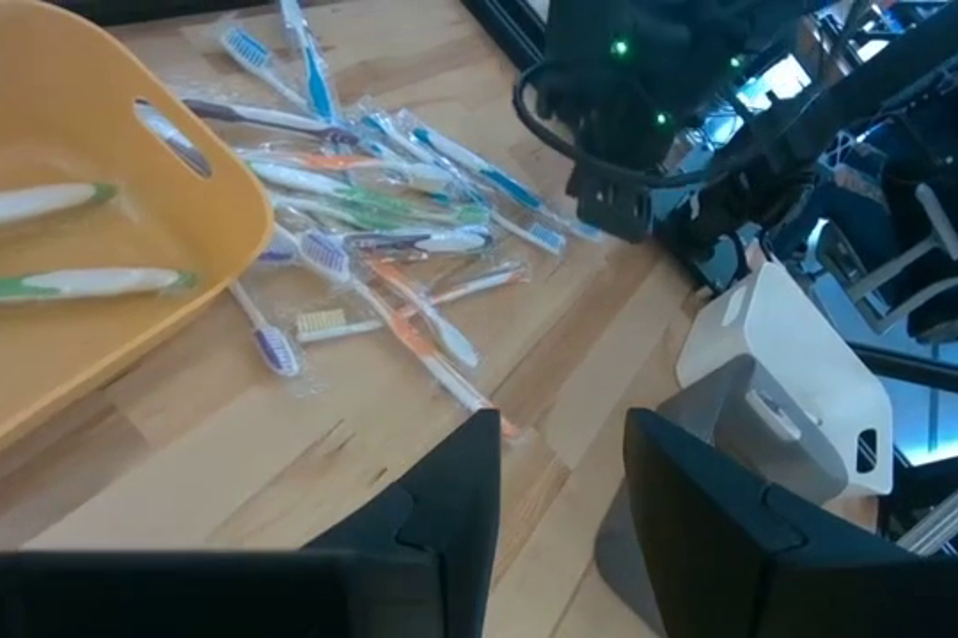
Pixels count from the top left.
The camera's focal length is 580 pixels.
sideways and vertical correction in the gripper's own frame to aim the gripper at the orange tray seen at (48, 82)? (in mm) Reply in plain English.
You'd move 224mm left and 71mm up.

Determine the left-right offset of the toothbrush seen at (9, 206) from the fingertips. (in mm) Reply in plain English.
236mm left, roughly.

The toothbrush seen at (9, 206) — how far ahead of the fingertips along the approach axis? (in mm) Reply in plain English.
About 156mm, forward only.

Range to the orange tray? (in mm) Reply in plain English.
I'd estimate 257mm.

